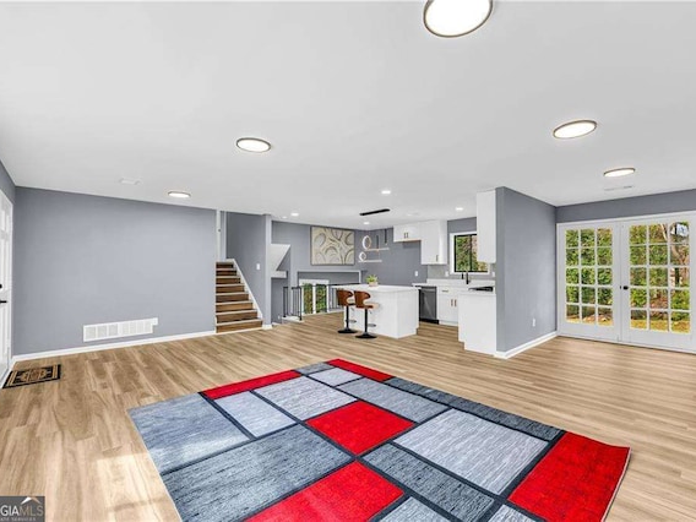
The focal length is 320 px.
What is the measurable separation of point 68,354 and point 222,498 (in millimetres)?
4641

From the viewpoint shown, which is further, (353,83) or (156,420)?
(156,420)

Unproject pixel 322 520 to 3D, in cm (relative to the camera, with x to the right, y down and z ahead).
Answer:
(-12, 131, 165)

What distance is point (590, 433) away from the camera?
2.46 meters

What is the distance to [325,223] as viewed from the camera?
8760mm

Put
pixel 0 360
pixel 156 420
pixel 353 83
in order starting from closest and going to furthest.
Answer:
pixel 353 83 < pixel 156 420 < pixel 0 360

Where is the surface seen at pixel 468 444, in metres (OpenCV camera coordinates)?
(0.88, 1.33, 2.33)

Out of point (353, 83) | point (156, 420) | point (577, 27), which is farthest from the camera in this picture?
point (156, 420)

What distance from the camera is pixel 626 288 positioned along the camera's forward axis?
17.2 ft

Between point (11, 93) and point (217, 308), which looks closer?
point (11, 93)

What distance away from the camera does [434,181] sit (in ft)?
14.1

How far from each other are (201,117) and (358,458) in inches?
106

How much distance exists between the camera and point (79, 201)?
5161 mm

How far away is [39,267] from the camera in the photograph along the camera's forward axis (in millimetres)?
4844

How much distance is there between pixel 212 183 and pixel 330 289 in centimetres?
576

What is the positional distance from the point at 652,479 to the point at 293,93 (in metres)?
3.27

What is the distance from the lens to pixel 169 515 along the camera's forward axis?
67.9 inches

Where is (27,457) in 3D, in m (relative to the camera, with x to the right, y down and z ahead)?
(-2.14, 1.32, 2.26)

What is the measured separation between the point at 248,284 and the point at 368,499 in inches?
257

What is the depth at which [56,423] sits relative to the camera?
9.06ft

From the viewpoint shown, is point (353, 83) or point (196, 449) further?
point (196, 449)

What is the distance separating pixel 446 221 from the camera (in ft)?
26.0

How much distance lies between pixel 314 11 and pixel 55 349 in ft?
19.4
